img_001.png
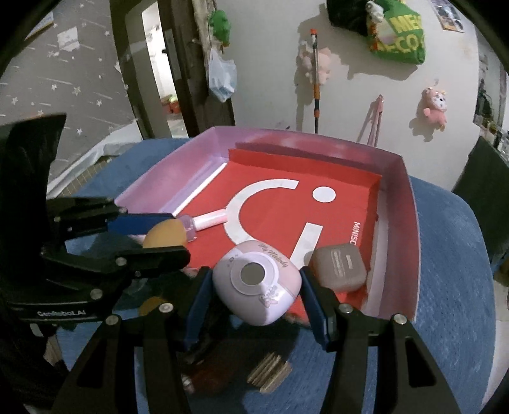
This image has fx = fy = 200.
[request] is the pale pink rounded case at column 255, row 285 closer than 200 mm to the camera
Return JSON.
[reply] {"result": true}
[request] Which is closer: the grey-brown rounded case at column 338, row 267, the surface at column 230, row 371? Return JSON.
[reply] {"result": "surface at column 230, row 371"}
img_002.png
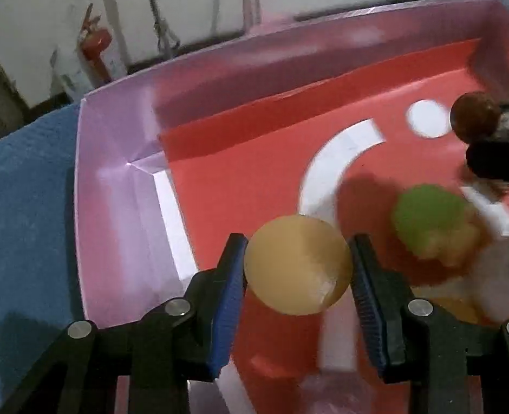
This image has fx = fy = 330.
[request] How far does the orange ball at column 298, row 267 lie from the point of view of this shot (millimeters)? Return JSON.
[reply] {"result_mm": 110}
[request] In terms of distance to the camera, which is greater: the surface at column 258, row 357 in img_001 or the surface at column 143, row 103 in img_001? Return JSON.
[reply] {"result": "surface at column 143, row 103 in img_001"}
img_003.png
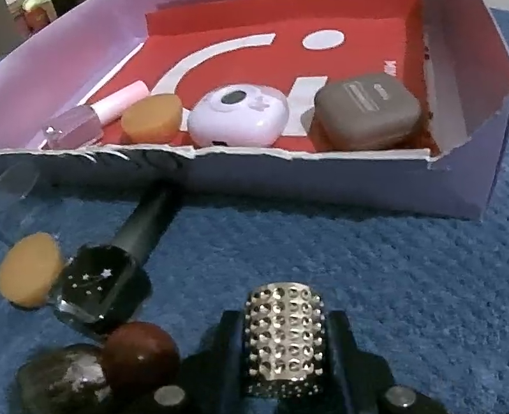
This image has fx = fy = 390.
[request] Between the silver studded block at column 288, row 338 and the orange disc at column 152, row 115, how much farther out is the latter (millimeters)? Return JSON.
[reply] {"result_mm": 112}
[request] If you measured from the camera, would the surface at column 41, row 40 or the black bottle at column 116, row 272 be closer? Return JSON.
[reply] {"result": "black bottle at column 116, row 272"}
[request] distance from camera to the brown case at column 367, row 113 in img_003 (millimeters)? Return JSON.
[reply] {"result_mm": 175}
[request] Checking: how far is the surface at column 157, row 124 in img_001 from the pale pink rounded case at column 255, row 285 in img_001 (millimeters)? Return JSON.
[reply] {"result_mm": 2592}
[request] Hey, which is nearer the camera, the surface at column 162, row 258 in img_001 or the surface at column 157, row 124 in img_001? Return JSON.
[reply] {"result": "surface at column 162, row 258 in img_001"}
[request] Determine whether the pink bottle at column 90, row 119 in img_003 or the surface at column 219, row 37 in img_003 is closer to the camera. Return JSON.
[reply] {"result": "pink bottle at column 90, row 119 in img_003"}
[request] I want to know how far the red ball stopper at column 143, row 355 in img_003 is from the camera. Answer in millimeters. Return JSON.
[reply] {"result_mm": 114}
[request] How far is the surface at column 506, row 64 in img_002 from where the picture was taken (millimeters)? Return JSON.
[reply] {"result_mm": 197}
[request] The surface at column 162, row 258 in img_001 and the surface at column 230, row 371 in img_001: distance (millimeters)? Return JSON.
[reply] {"result_mm": 111}
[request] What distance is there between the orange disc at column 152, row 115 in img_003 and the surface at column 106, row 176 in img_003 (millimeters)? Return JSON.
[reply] {"result_mm": 47}
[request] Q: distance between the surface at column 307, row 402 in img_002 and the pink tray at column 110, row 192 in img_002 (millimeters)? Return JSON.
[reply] {"result_mm": 144}
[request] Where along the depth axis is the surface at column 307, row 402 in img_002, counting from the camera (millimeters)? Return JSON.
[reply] {"result_mm": 130}
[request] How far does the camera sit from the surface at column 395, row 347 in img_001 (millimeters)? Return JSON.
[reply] {"result_mm": 46}
